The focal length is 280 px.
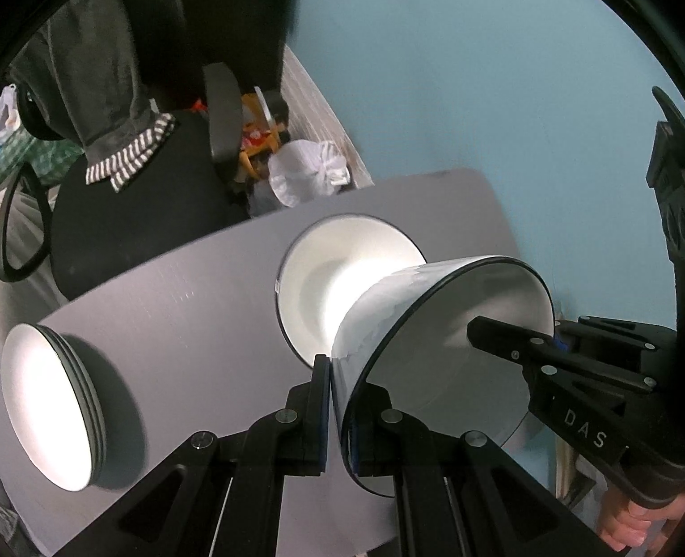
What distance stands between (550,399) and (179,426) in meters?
0.266

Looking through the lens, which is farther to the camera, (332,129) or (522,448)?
(332,129)

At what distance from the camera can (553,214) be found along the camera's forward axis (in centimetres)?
24.0

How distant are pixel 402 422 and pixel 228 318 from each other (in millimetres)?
186

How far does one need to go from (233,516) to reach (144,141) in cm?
63.6

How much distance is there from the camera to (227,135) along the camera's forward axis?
0.316 meters

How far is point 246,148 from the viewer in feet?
2.215

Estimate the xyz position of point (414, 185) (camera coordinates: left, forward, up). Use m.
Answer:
(-0.080, 0.286, 0.104)

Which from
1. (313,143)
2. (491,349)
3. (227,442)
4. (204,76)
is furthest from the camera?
(313,143)

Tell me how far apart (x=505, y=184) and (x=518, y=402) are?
282 mm

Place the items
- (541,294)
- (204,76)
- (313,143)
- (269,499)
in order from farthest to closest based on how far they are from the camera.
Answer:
1. (313,143)
2. (204,76)
3. (541,294)
4. (269,499)

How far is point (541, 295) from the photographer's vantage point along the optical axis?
10.2 cm

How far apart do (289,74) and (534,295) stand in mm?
973

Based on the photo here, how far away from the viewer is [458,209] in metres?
0.293

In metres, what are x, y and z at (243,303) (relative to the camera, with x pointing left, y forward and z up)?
(0.086, 0.225, -0.021)

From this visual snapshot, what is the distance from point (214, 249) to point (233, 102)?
26.0cm

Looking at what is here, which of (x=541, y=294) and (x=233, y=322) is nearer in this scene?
(x=541, y=294)

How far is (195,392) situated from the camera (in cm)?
19.9

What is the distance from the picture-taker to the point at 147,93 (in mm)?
382

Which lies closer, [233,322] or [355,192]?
[233,322]

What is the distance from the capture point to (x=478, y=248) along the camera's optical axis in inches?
11.36

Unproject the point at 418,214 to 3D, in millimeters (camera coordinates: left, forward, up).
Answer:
(-80, 278, 68)

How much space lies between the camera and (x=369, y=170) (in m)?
0.595
